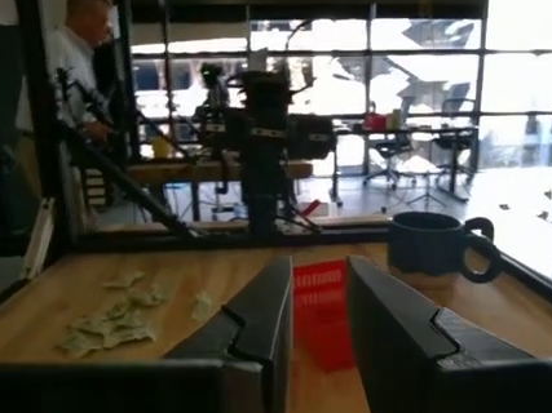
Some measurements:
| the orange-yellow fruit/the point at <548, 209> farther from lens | Not visible. |
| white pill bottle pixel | Not in the image. |
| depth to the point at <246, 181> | 74 cm. |
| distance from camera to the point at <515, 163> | 427 cm. |
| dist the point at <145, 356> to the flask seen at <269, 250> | Not visible. |
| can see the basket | YES. |
